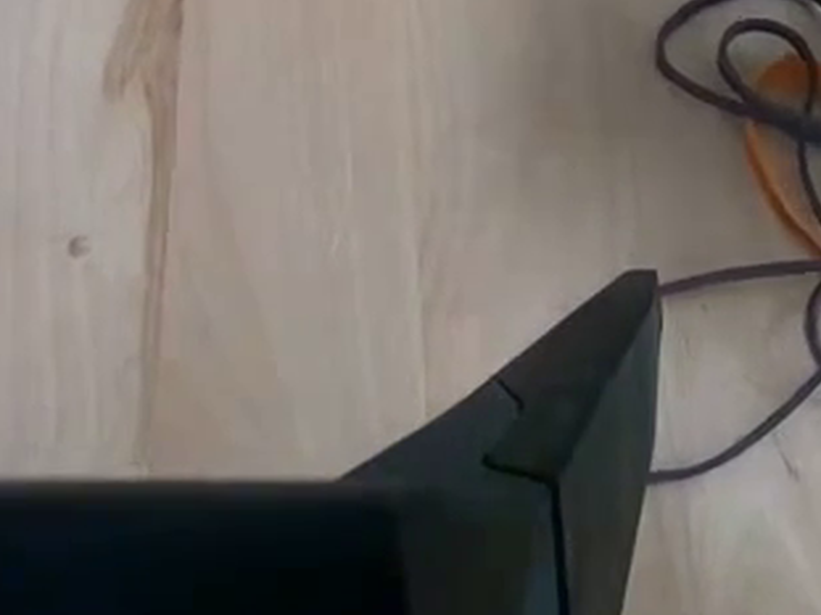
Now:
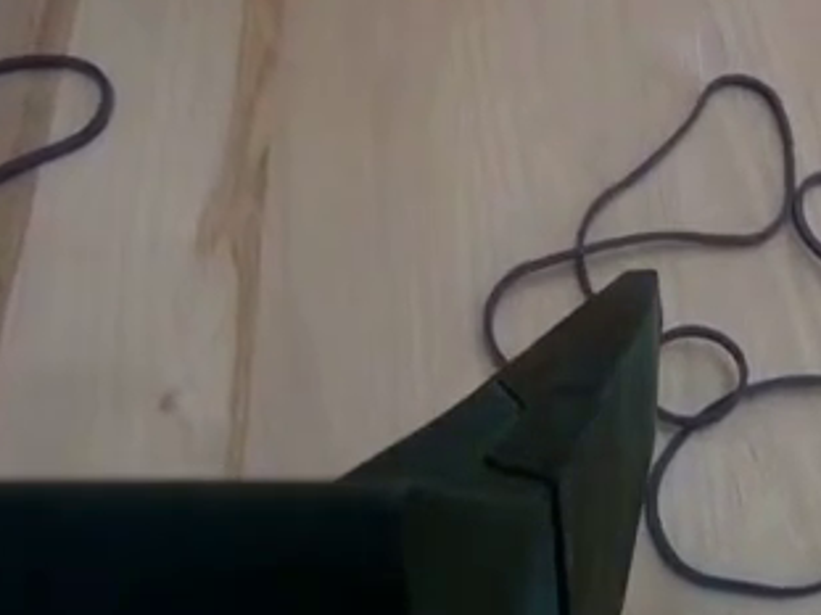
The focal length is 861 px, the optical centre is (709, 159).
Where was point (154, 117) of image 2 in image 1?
out of view
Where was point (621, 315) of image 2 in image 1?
on the gripper
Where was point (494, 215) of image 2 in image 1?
[435, 60]
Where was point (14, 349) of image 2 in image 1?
out of view
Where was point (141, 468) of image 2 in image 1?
[49, 313]
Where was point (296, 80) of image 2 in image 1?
out of view
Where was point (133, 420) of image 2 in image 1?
[39, 264]
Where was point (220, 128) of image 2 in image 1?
out of view
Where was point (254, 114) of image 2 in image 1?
out of view
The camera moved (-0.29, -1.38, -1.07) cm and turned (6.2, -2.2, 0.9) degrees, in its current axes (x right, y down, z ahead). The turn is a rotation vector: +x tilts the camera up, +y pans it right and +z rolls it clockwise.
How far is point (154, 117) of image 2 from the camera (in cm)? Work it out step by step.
Match in image 1: out of view, so can't triangulate
Depth ≈ 20.2 cm
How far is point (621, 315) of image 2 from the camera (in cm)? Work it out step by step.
Match in image 1: it moves with the camera, so can't triangulate
Depth ≈ 8.9 cm
